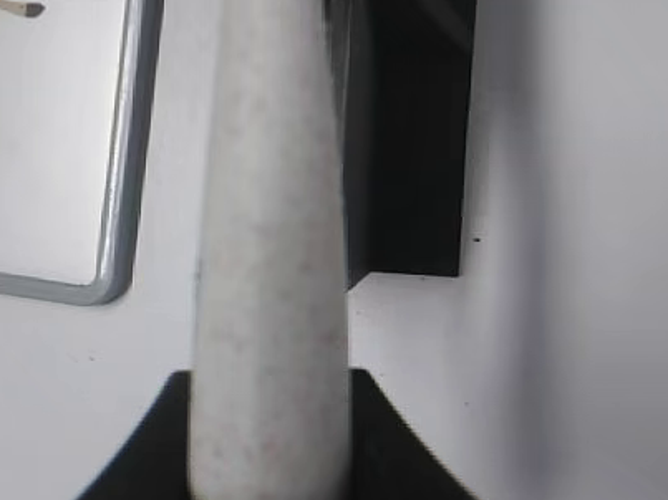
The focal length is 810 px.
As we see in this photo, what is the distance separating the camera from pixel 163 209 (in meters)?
0.296

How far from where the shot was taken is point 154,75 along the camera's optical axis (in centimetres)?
29.3

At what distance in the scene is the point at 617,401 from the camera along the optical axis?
282 mm

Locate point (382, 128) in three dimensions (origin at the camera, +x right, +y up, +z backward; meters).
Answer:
(0.016, 0.042, -0.282)

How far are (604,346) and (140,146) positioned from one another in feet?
0.579

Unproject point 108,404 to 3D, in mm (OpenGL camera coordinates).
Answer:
(-85, -58, -301)

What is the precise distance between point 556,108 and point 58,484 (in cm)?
22.7

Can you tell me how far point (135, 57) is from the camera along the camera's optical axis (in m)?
0.288

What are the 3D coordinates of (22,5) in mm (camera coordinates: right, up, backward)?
(-113, 88, -291)

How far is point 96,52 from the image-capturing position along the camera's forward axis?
28.9cm

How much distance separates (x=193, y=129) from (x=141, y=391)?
0.325 feet

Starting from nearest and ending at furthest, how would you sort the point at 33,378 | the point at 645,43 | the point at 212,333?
1. the point at 212,333
2. the point at 645,43
3. the point at 33,378

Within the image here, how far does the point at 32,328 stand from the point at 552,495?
0.649 feet

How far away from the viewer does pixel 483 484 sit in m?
0.288

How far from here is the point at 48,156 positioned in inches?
11.51

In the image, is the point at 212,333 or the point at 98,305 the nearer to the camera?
the point at 212,333

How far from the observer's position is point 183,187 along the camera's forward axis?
0.295 m

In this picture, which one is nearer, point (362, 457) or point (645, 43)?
point (362, 457)

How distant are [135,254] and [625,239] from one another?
0.172 meters

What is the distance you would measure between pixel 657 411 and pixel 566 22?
133 millimetres

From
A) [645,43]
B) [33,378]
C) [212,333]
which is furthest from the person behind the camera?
[33,378]

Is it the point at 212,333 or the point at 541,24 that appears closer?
the point at 212,333

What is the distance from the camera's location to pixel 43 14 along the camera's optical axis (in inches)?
11.42
